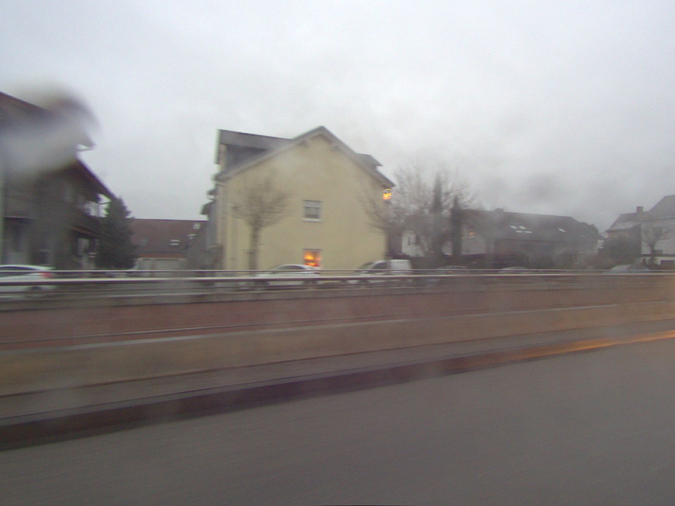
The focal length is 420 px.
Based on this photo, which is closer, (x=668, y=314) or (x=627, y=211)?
(x=668, y=314)

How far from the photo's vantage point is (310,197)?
83.6ft

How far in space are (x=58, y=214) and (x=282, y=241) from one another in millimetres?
12448

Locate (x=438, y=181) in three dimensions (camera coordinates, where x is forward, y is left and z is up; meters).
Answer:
(31.62, -7.77, 5.28)

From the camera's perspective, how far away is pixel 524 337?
685cm

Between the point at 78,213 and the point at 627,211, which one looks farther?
the point at 627,211

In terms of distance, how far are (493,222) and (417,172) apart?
13046 mm

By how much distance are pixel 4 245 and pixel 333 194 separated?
1635 centimetres

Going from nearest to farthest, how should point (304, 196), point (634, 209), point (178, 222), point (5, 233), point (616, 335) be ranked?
point (616, 335)
point (5, 233)
point (304, 196)
point (634, 209)
point (178, 222)

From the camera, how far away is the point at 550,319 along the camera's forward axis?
7.58 meters

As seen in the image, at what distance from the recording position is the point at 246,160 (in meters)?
23.6

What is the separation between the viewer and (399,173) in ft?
105

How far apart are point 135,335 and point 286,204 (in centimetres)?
1388

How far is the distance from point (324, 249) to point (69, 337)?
15734mm

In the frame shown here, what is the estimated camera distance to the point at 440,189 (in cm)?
3152

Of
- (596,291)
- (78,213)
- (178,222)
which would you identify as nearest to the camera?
(596,291)

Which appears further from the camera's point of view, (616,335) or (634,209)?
(634,209)

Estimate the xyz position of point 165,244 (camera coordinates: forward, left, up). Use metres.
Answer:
(63.42, 25.38, 1.15)

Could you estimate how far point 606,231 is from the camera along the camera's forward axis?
55.4 meters

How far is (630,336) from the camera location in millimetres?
7402

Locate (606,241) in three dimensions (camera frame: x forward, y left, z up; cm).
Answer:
(4642, -3132, 128)

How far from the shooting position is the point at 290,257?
81.5ft

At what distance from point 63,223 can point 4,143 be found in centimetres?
968
